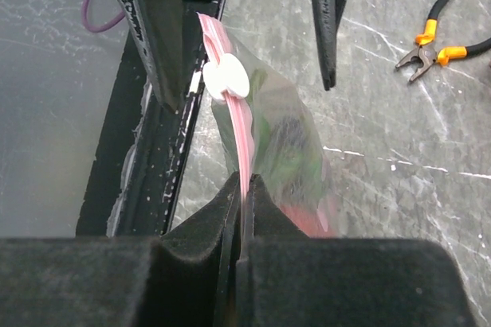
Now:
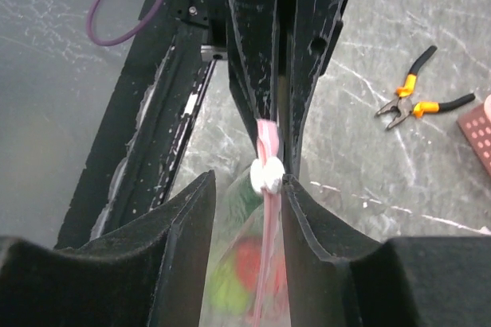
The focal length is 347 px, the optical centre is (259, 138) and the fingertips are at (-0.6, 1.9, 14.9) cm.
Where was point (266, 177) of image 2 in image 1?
[226, 79]
